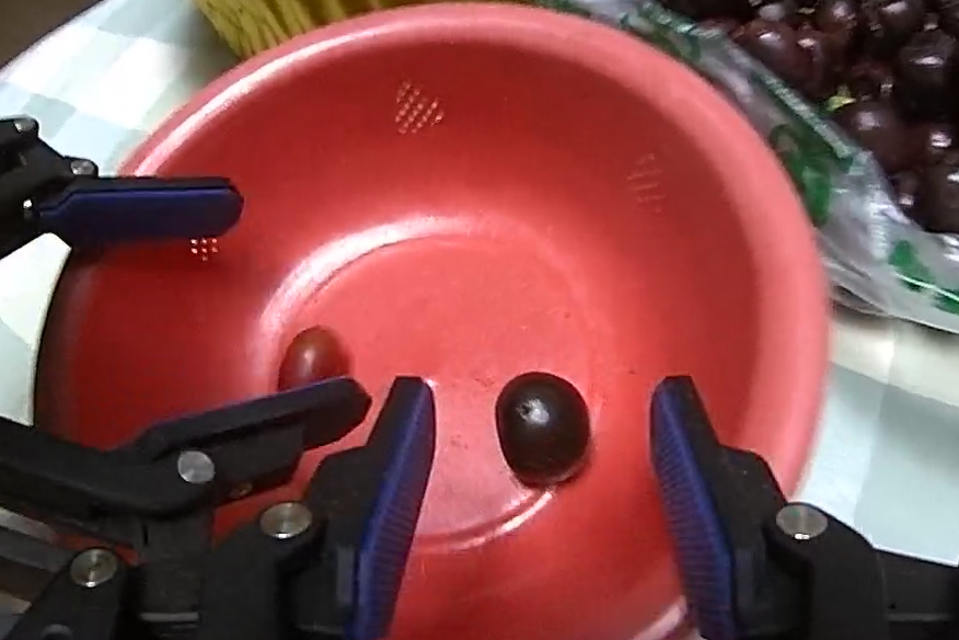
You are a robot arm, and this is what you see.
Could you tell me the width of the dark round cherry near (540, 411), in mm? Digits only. 23
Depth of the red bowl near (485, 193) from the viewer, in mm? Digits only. 213
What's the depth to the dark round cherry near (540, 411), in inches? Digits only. 6.1
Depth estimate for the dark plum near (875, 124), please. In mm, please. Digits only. 178
